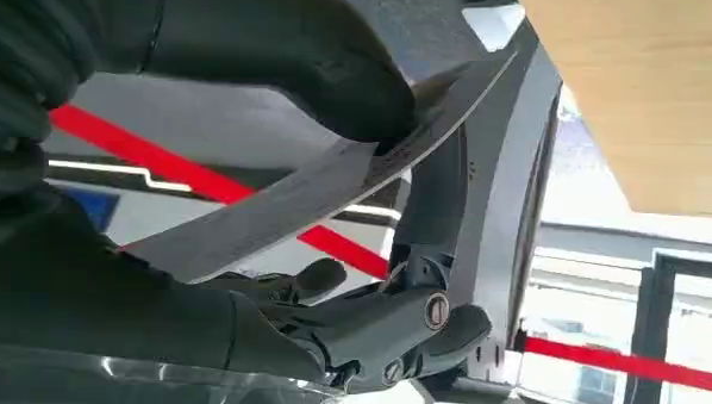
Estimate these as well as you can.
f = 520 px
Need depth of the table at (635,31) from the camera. 10.2 inches
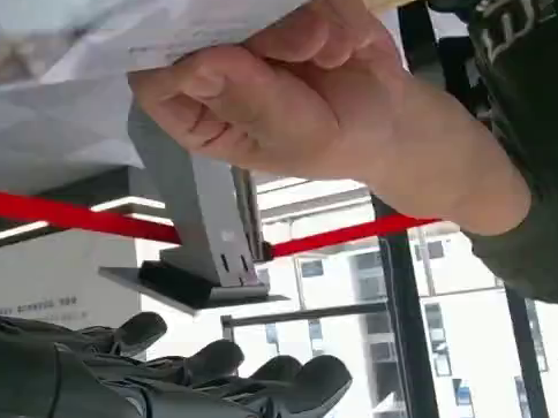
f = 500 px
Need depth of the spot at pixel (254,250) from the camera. 58.8 inches
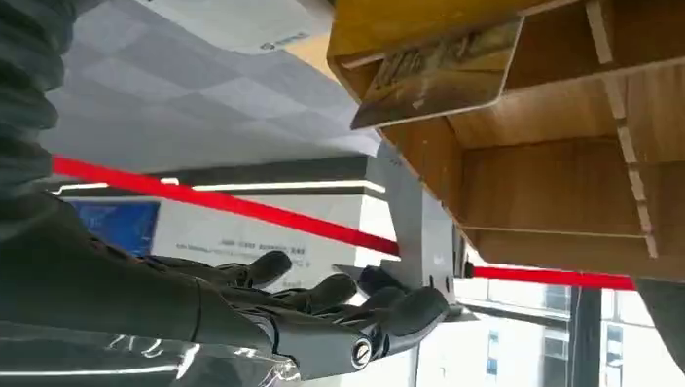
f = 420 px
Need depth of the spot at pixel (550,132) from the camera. 9.2 inches
